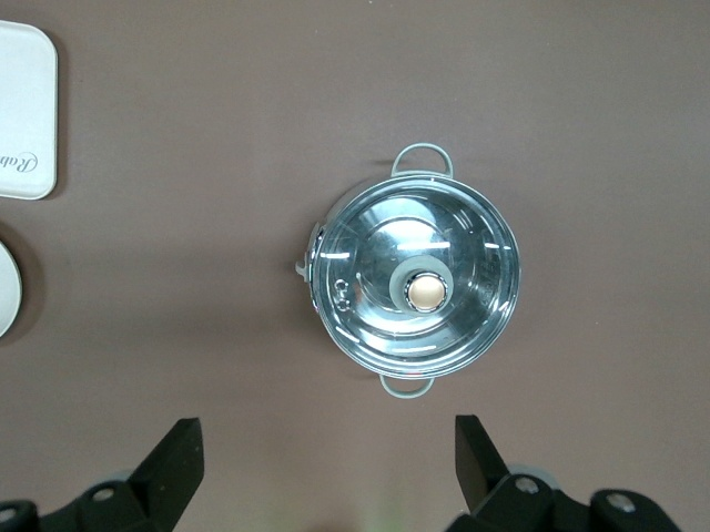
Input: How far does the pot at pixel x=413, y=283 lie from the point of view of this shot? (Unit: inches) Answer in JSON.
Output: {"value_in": 17.8}
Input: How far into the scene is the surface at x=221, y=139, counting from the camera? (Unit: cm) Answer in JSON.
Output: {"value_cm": 58.1}
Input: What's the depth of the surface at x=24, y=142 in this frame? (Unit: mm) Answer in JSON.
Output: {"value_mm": 563}
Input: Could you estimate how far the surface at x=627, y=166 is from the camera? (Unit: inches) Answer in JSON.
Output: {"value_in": 24.1}
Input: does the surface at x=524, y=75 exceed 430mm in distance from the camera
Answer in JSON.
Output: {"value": true}
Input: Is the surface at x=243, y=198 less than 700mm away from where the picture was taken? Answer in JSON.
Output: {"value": true}
